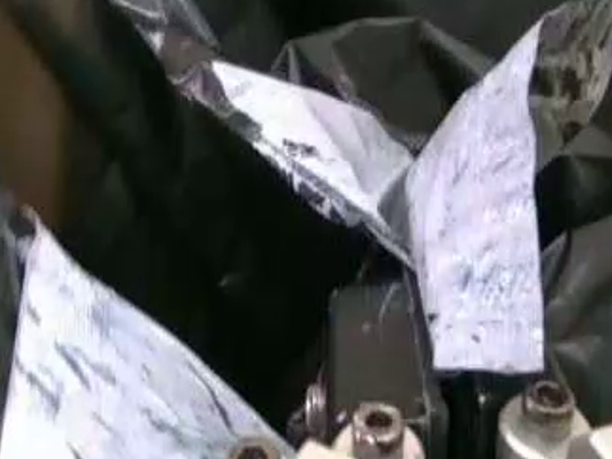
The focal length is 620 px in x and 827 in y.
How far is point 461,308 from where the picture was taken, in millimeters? 102
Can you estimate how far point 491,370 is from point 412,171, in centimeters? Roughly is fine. 4
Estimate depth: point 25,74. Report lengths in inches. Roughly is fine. 7
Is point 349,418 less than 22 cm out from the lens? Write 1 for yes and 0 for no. 1
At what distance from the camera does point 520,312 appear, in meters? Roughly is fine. 0.10
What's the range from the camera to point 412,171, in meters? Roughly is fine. 0.13
